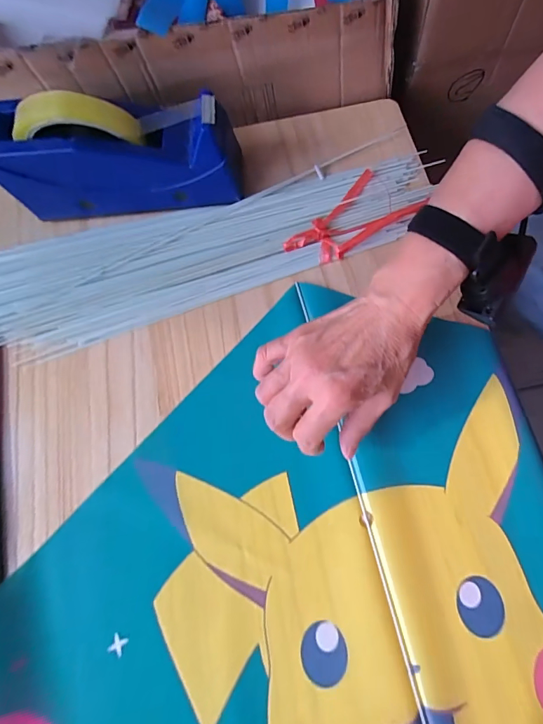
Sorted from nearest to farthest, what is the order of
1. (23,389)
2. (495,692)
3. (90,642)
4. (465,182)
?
(465,182) → (495,692) → (90,642) → (23,389)

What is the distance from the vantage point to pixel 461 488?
0.34m

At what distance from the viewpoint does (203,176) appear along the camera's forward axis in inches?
14.06

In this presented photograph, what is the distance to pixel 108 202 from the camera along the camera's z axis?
391mm

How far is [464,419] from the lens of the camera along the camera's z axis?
34.2 cm

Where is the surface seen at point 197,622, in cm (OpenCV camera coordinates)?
(-4.6, 17.8, 35.3)

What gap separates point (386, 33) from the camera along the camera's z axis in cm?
33.7

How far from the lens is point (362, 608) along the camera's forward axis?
0.34 metres

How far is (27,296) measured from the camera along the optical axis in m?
0.41

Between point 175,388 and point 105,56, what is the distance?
318 mm

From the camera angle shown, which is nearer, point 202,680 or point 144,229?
point 202,680

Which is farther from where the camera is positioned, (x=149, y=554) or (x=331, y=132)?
(x=331, y=132)

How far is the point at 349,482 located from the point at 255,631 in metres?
0.12

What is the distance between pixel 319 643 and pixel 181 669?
98 mm

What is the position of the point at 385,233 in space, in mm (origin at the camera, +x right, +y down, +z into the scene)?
(115, -131, 371)

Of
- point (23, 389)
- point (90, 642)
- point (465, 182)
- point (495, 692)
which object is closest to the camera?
point (465, 182)

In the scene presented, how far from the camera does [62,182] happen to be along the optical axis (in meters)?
0.36

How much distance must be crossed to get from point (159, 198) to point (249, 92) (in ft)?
0.51

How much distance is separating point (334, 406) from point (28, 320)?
303mm

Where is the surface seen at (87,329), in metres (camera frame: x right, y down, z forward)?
(-0.161, -0.039, 0.400)

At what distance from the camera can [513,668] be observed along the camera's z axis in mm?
317

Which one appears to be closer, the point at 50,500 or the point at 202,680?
the point at 202,680

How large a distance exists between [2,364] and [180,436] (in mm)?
174
